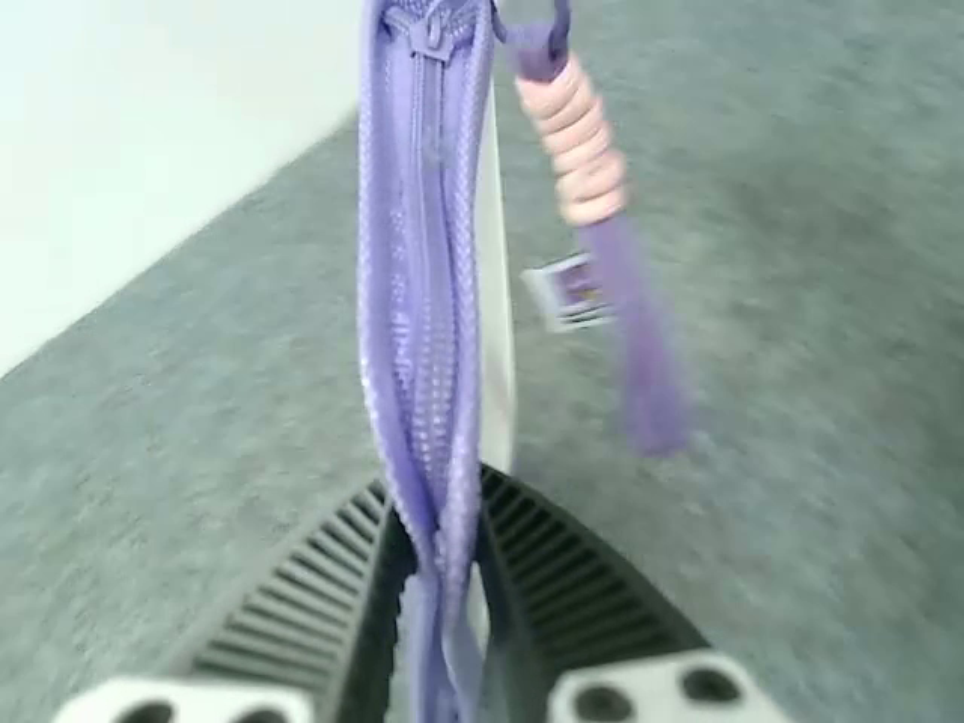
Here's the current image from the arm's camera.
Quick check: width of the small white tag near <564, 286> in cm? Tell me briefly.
The small white tag near <564, 286>: about 3.4 centimetres.
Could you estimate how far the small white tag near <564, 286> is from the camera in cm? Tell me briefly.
About 37.9 centimetres.
